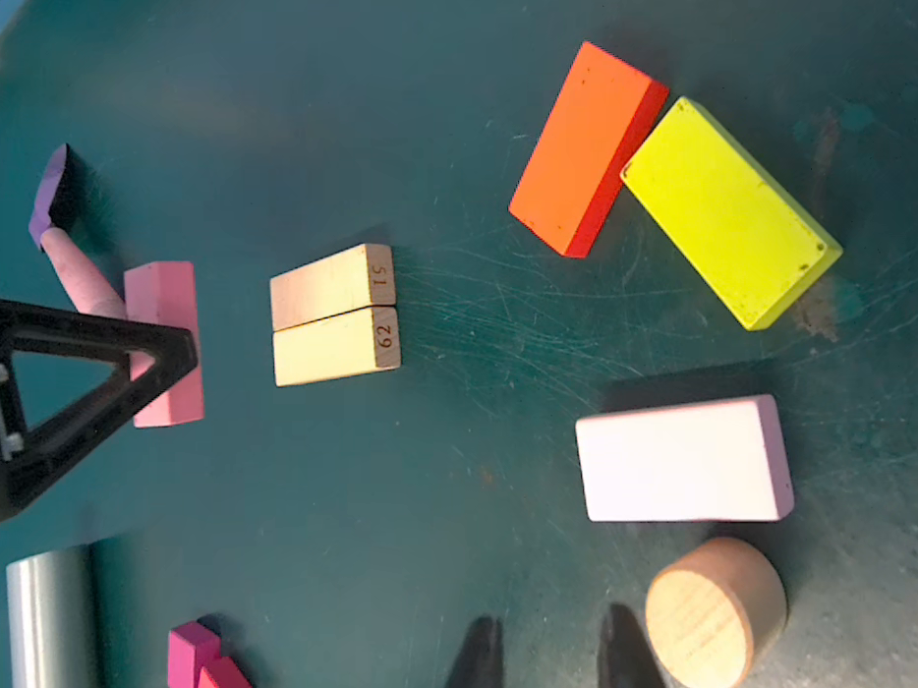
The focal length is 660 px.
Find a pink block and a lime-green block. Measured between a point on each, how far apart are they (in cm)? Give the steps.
Pink block: at (681, 463), depth ≈ 18.8 cm
Lime-green block: at (760, 251), depth ≈ 17.8 cm
Gap across the image ≈ 5.9 cm
Depth gap = 18.8 - 17.8 = 1.0 cm
Straight-line distance = √(gap across the image² + depth gap²) = √(5.9² + 1.0²) = 6.0 cm
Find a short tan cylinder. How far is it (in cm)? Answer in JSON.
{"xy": [715, 599], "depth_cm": 16.6}
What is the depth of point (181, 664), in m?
0.363
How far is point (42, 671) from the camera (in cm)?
43.3
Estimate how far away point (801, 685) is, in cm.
17.9
